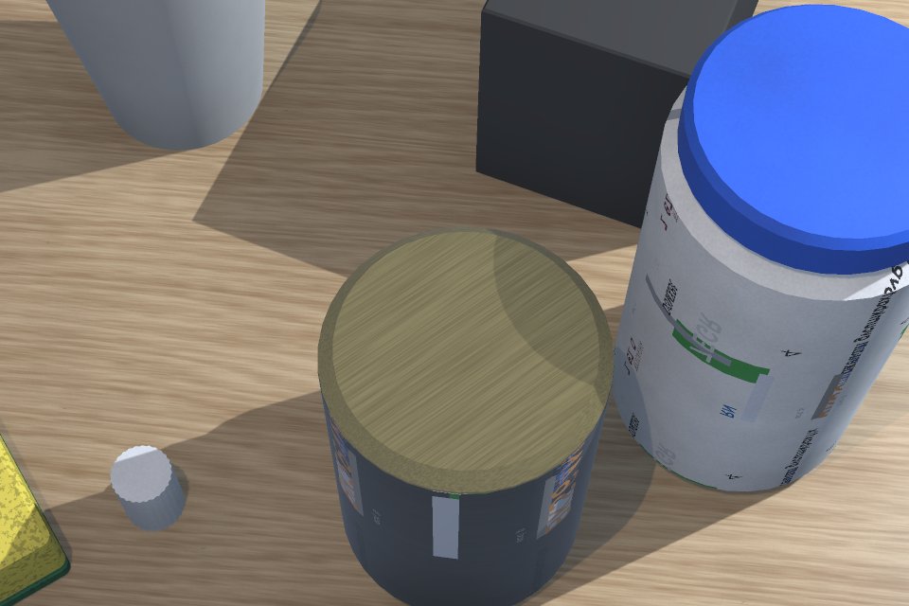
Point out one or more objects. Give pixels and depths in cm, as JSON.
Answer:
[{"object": "can", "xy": [464, 413], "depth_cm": 35.6}]

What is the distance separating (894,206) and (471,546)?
137 mm

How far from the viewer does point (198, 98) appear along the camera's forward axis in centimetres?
49.4

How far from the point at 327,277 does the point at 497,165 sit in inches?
2.79

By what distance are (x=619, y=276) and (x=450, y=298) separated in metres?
0.14

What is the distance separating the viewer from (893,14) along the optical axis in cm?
55.6

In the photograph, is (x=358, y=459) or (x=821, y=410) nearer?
(x=358, y=459)

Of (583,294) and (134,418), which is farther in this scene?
(134,418)

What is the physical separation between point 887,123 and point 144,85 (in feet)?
0.80

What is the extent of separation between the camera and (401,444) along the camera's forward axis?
352mm

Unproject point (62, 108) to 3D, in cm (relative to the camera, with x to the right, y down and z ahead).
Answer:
(-14.1, -7.0, 53.2)

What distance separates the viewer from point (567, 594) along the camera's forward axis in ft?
1.47

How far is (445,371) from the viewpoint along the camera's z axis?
36.1 centimetres

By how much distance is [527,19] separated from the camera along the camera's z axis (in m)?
0.44

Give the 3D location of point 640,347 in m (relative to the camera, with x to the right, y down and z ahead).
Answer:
(0.054, 0.013, 0.425)

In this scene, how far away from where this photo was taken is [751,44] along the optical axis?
1.181 ft

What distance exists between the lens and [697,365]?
0.40 metres

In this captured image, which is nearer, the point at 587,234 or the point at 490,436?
the point at 490,436
